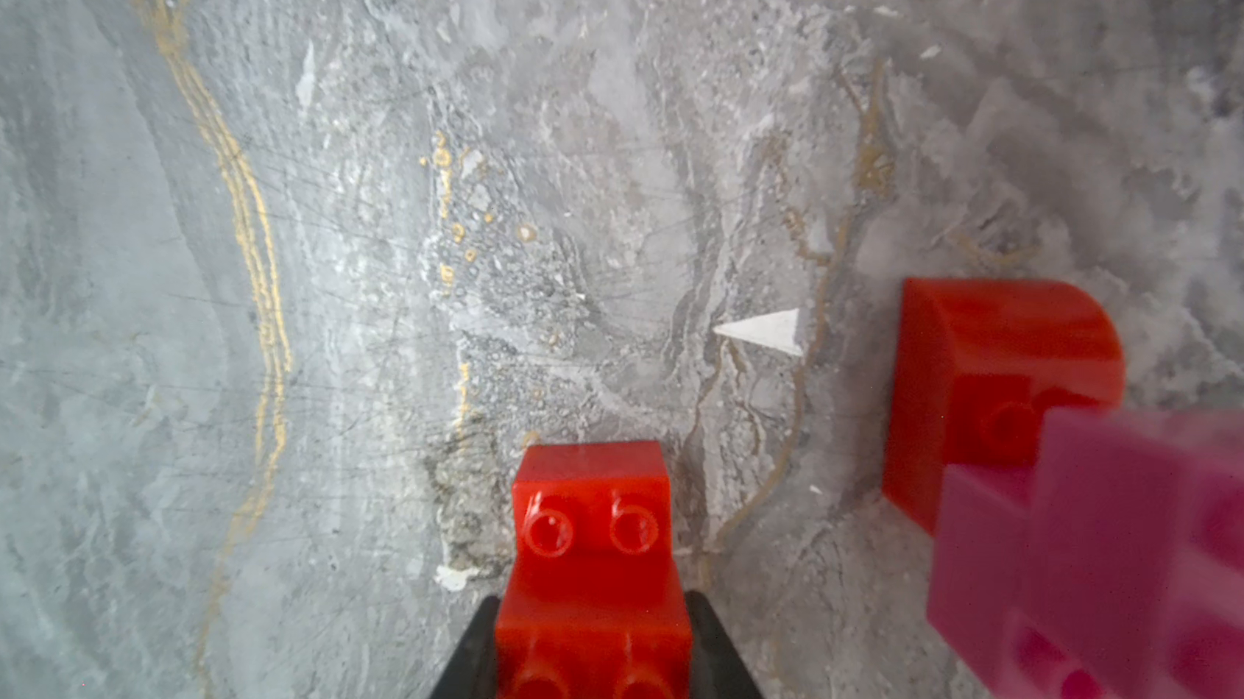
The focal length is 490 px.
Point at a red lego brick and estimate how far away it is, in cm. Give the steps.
Position in the image: (592, 491)
Opposite edges: (513, 503), (670, 497)
Size in the image = sqrt((670 - 513)**2 + (503 - 497)**2) = 157 px
Real size ~ 2.9 cm
Distance from the camera = focal length * real size / size in the image = 490 * 2.9 / 157 = 9.1 cm
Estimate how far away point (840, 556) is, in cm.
12.0
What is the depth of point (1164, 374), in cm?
11.0
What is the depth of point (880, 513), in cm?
11.7
